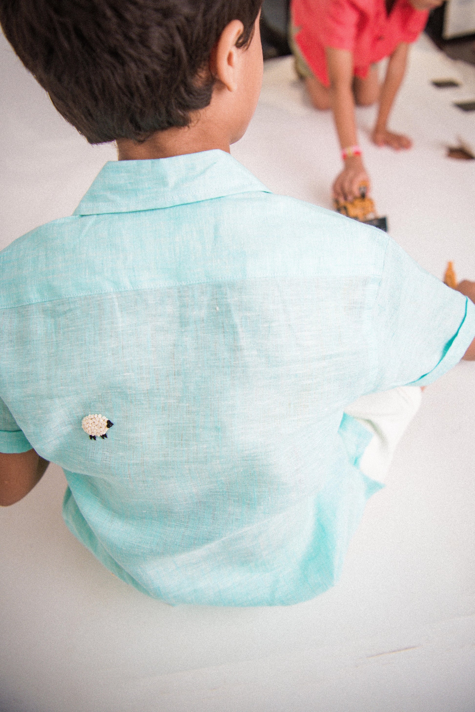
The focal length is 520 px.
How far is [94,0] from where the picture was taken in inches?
15.5

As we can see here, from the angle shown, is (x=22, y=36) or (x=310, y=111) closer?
(x=22, y=36)

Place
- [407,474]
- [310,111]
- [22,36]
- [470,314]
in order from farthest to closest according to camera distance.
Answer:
[310,111]
[407,474]
[470,314]
[22,36]

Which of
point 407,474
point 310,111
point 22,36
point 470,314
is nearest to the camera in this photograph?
point 22,36

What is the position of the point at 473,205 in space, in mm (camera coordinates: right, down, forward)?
(693, -442, 1511)

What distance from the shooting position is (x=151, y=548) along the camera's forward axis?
2.07 ft

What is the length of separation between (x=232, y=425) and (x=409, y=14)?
1745 mm

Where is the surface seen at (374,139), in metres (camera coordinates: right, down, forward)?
(0.48, -0.76, 1.81)

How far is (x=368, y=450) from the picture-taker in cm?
82

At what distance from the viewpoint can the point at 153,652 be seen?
0.80 meters

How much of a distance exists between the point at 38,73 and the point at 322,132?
5.24 feet

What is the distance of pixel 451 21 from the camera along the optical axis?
2.41 metres

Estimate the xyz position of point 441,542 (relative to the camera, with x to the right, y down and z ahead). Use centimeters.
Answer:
(35, 32, 88)

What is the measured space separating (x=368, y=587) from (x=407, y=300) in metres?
0.55

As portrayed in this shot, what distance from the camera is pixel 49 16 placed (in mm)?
404

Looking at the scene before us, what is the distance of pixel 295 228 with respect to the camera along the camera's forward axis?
464mm

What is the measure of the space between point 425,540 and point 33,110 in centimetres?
205

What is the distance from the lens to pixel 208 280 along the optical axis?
0.45 metres

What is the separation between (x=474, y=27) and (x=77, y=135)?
1.97 metres

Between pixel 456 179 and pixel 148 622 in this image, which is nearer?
pixel 148 622

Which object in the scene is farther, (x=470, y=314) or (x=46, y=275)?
(x=470, y=314)

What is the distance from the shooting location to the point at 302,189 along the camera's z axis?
160 cm

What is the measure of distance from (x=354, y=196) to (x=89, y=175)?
2.81 feet
